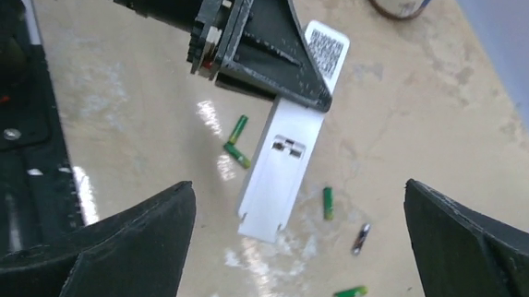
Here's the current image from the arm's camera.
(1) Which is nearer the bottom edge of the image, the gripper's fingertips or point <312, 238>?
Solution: point <312, 238>
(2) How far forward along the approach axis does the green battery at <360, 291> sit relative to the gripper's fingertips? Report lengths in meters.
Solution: 0.069
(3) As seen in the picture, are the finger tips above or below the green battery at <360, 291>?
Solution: above
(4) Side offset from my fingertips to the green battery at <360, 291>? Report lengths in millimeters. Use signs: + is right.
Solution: 75
